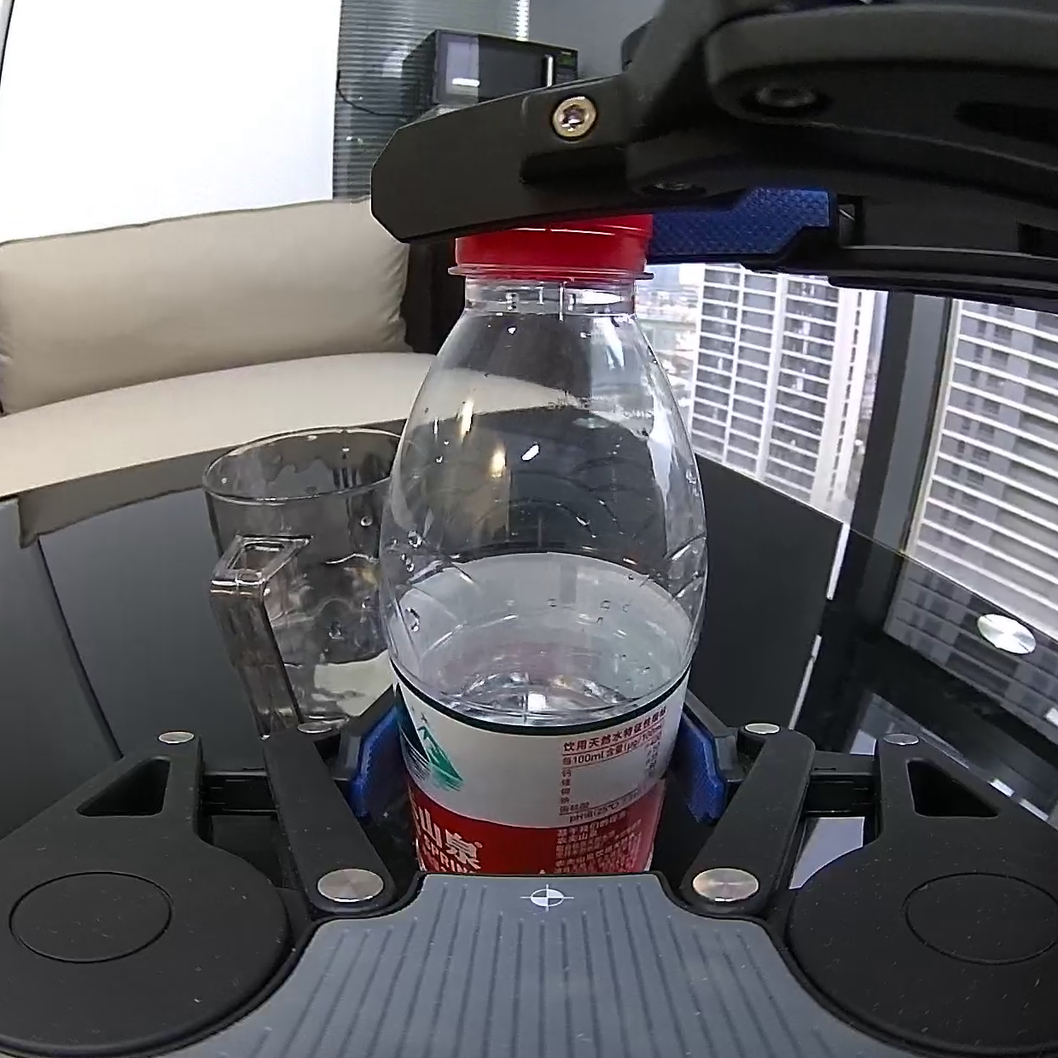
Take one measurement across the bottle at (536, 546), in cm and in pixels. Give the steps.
Actual size ≈ 5.3 cm
Edges: (381, 551), (705, 541)
Apparent size = √((705 - 381)² + (551 - 541)²) = 324 px
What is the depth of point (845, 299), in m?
1.252
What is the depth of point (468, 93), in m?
1.558
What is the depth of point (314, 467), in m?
0.259
